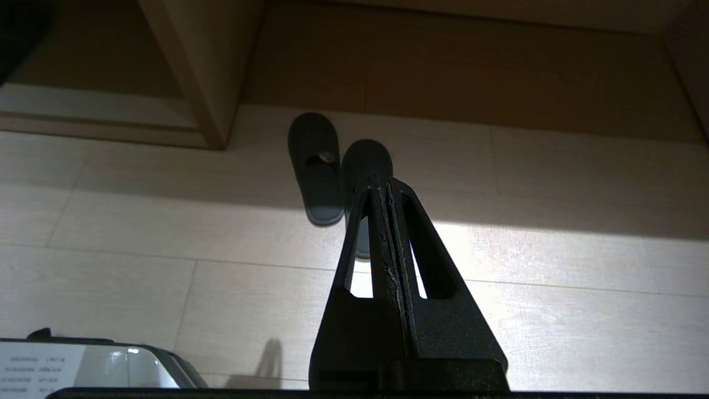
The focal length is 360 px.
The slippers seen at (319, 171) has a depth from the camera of 765 mm.
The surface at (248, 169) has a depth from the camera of 777 mm.
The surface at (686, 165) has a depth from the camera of 848 mm.
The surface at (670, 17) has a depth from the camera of 988 mm.
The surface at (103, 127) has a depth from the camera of 738 mm.
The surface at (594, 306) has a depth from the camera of 696 mm.
